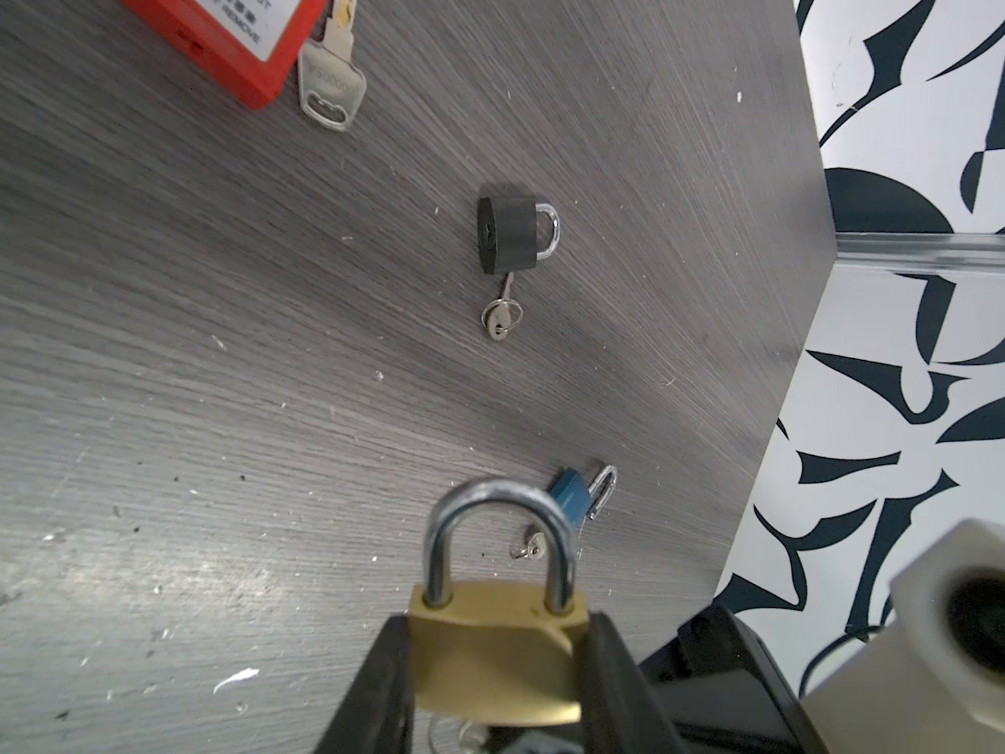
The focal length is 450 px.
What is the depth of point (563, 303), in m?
0.266
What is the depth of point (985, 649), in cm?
9.9
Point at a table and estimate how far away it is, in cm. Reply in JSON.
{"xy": [108, 420], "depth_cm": 13.7}
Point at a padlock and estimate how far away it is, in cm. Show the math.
Pixel: (494, 670)
Edges: (495, 725), (501, 479)
Size in pixels = sqrt((501 - 495)^2 + (725 - 479)^2) = 246 px
Physical size: about 4.8 cm
Distance = focal length * physical size / size in pixels = 450 * 4.8 / 246 = 8.8 cm
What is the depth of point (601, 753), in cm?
7.3
